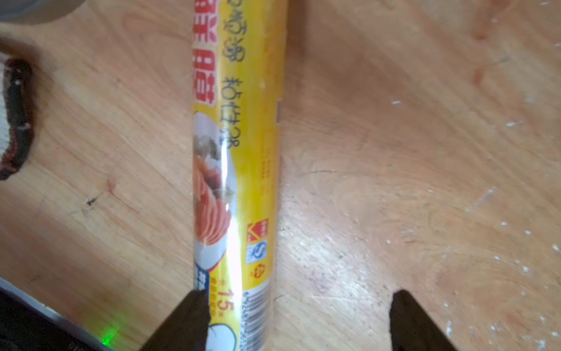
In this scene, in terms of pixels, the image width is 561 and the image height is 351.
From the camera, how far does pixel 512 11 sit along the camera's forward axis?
0.14 m

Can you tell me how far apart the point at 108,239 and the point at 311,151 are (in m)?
0.13

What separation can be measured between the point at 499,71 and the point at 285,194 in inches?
5.15

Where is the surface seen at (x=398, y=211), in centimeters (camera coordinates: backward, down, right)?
(-17.4, 1.9, 6.9)

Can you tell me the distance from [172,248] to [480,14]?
0.679ft

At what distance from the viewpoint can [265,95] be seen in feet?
0.40

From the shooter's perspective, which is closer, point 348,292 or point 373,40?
point 373,40

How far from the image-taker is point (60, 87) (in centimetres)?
15.8

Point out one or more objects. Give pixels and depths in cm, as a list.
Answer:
- yellow roll [238,108]: 12.0 cm

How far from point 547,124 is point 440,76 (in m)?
0.07

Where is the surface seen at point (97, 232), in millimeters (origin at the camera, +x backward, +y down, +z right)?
(-184, 30, -106)

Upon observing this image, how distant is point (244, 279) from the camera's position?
5.73 inches

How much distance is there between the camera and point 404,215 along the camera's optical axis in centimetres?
17.4

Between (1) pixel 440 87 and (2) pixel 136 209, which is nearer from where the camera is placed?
(1) pixel 440 87

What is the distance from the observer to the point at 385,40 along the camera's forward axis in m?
0.14

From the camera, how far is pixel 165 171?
0.559 feet

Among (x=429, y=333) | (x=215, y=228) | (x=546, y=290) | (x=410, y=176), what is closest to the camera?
(x=429, y=333)

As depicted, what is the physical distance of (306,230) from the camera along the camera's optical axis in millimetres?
179
